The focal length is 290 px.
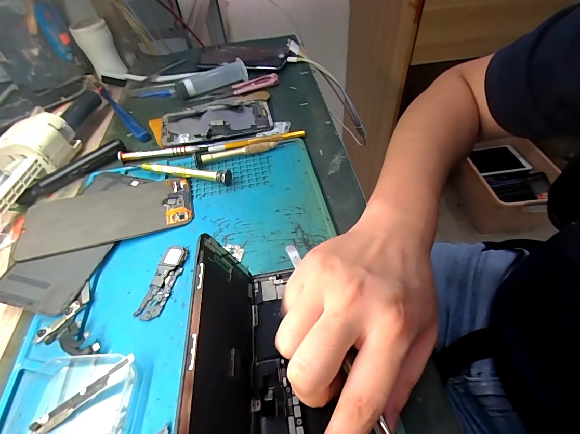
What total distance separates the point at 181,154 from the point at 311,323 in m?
0.27

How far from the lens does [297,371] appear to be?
14.1 centimetres

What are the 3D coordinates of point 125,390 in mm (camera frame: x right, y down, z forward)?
(-108, 113, 191)

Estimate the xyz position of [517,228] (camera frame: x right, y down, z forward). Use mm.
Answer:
(835, 43, 1072)

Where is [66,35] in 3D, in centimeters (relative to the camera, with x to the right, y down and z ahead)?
(-35.0, -28.4, 45.6)

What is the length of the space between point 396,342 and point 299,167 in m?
0.21

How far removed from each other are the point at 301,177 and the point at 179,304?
166mm

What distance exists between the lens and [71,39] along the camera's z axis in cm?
46.1

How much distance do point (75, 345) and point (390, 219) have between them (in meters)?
0.24

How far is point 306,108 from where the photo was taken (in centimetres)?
38.8

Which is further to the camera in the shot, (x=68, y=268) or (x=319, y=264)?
(x=68, y=268)

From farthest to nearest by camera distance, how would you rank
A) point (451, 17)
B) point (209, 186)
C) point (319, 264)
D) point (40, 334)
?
point (451, 17)
point (209, 186)
point (40, 334)
point (319, 264)

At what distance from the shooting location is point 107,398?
188 millimetres

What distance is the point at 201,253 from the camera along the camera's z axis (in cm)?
17.5

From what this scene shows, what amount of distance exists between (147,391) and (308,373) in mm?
121

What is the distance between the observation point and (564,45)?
22.2cm

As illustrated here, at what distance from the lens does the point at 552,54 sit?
0.23m

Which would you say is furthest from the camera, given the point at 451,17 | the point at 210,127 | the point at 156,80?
the point at 451,17

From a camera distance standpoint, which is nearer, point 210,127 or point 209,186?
point 209,186

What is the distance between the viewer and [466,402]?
36.9 cm

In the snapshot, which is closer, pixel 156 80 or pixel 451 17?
pixel 156 80

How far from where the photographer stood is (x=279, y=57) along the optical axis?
465 mm

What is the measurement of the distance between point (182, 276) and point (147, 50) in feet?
1.65
